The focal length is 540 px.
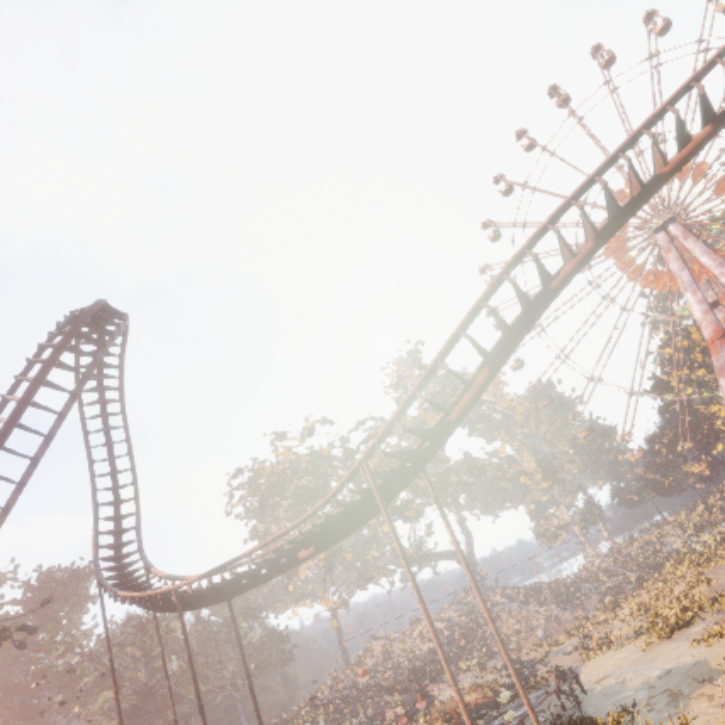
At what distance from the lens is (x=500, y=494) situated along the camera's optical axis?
77.4 metres

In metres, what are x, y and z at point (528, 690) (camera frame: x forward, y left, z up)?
(27.30, -8.42, -16.45)

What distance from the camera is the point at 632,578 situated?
54.7 meters

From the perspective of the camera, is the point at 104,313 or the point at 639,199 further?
the point at 104,313

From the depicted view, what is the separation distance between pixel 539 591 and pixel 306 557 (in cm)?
4694

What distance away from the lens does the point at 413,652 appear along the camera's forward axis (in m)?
51.4

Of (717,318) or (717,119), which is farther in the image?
(717,318)

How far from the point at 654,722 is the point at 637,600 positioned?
2938 cm

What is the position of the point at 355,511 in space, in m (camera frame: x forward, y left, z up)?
(17.42, 0.18, -4.77)

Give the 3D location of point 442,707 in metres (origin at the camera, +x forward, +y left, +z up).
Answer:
(28.12, -4.17, -17.75)

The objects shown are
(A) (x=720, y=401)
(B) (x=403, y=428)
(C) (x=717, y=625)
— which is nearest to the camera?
(B) (x=403, y=428)

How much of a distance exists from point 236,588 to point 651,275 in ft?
160

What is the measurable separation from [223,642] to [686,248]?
244 feet

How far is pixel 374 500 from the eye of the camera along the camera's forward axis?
1694 cm

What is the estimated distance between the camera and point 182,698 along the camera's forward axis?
7445cm

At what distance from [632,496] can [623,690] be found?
6411 cm

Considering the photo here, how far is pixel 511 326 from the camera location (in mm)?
15676

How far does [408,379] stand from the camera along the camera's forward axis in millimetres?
74155

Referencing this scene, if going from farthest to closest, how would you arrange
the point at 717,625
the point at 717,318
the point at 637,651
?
the point at 717,318 → the point at 637,651 → the point at 717,625

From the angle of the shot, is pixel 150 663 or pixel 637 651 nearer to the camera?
pixel 637 651

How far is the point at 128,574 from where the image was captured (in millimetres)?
27277

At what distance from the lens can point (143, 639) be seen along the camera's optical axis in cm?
7759

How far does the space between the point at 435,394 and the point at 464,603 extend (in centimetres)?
2666
